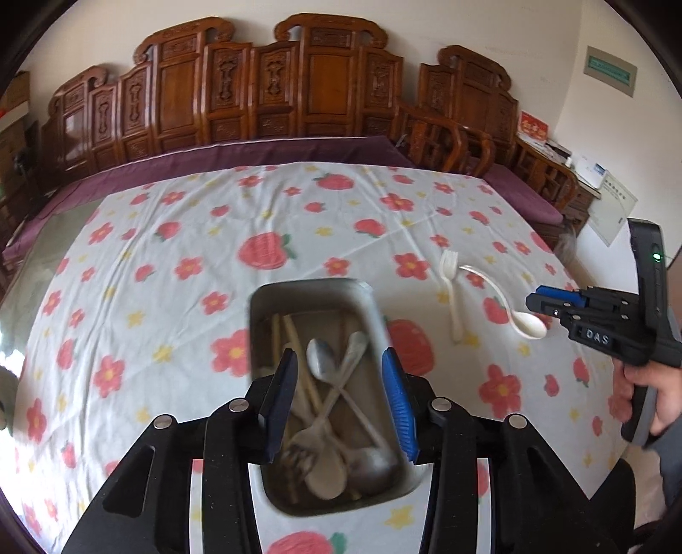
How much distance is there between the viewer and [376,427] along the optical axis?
0.727 feet

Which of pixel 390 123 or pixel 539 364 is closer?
pixel 539 364

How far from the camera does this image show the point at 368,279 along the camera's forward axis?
13.55 inches

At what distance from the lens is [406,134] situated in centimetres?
98.2

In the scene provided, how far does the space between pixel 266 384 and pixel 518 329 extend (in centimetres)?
35.9

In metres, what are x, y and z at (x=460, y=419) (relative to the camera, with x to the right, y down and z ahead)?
(0.038, 0.041, 0.069)

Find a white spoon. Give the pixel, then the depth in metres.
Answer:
(529, 326), 0.313 metres

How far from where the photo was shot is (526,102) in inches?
40.40

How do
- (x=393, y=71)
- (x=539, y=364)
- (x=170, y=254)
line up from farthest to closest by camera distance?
1. (x=393, y=71)
2. (x=170, y=254)
3. (x=539, y=364)

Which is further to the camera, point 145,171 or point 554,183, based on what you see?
point 554,183

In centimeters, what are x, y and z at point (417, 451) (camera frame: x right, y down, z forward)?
(2.3, 4.9, 6.6)

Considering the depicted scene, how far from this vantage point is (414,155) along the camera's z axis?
0.933 metres

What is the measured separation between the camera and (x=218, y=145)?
915 mm

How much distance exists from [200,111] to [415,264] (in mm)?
1165

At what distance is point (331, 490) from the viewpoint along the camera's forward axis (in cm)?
16.6

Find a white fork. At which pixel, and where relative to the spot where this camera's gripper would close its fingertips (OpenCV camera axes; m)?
[452,289], offset (0.159, -0.036, 0.218)

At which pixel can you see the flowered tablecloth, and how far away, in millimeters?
(149,264), 319 millimeters

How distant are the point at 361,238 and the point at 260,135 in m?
0.954

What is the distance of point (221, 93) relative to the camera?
828 mm

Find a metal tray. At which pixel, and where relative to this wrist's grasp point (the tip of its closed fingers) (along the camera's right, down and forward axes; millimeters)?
[264, 307], offset (-77, -18, 127)

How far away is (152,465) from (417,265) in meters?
0.377
